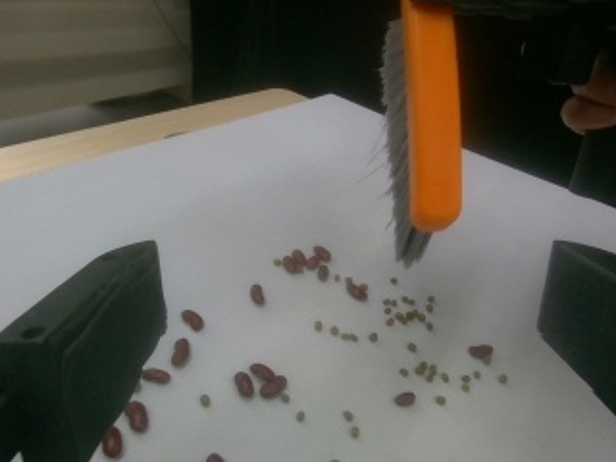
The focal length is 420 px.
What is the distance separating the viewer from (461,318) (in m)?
0.286

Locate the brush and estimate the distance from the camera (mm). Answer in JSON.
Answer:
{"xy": [426, 124], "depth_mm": 180}

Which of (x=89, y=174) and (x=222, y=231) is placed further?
(x=89, y=174)

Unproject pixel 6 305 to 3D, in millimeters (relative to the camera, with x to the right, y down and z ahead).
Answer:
(-176, 43, 243)

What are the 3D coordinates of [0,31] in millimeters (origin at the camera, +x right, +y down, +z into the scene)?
(-853, -554, 1157)

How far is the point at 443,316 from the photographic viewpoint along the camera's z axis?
28.4cm

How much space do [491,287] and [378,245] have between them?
92mm

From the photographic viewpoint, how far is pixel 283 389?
0.223 m

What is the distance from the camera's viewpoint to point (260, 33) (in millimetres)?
1279

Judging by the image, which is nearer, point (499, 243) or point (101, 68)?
point (499, 243)

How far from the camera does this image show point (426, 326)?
0.275m

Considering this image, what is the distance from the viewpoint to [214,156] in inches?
16.45

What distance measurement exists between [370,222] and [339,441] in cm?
19.9

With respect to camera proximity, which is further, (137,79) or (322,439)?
(137,79)

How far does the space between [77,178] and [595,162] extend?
1.216 ft

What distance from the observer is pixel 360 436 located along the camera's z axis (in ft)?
0.686

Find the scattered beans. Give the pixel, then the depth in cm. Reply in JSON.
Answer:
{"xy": [243, 384], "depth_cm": 21.9}

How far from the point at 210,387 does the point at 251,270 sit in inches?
3.72

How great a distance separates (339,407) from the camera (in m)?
0.220
